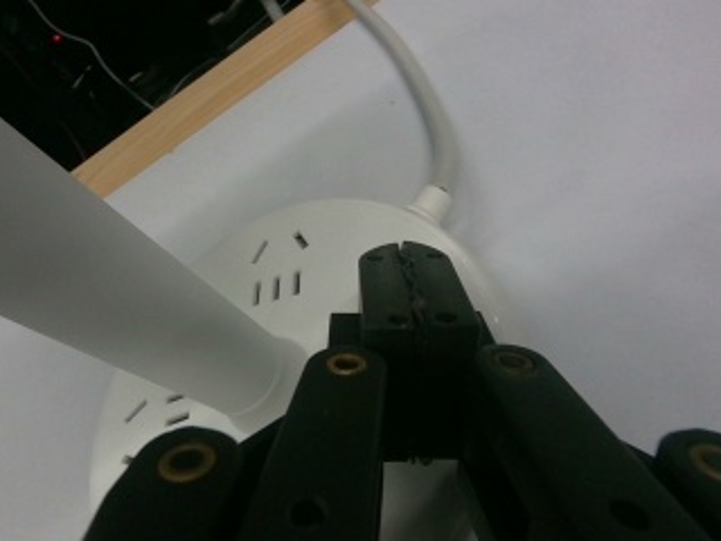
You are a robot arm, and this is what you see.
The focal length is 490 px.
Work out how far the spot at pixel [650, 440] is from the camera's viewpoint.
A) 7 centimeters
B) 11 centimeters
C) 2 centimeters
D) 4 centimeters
B
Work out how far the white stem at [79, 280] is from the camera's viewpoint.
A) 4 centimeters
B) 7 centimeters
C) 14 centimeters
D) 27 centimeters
B
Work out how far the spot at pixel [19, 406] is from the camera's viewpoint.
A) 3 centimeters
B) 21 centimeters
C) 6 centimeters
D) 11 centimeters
B
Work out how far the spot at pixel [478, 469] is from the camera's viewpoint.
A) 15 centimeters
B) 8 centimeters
B
